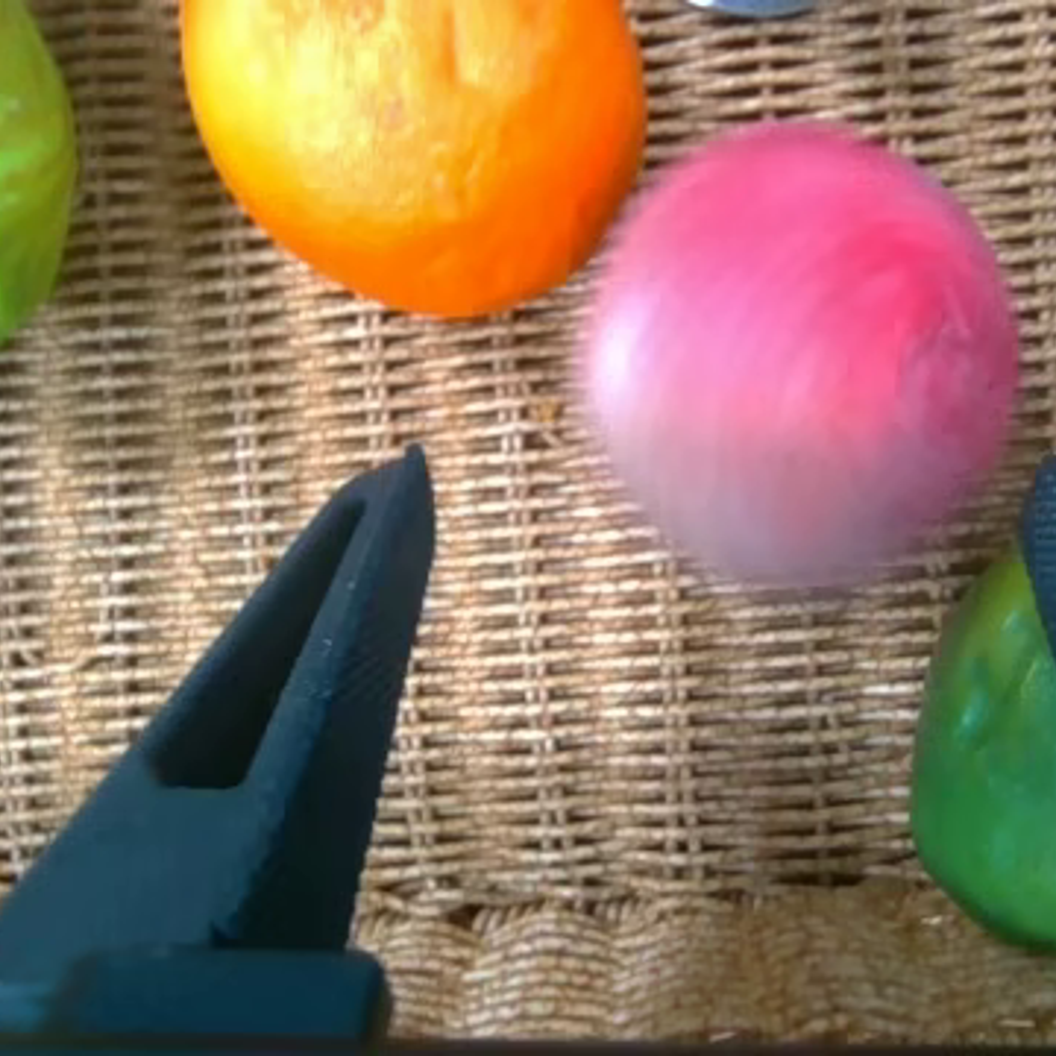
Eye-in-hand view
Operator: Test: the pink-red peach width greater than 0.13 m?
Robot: No.
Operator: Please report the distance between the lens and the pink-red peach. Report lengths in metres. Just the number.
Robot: 0.135
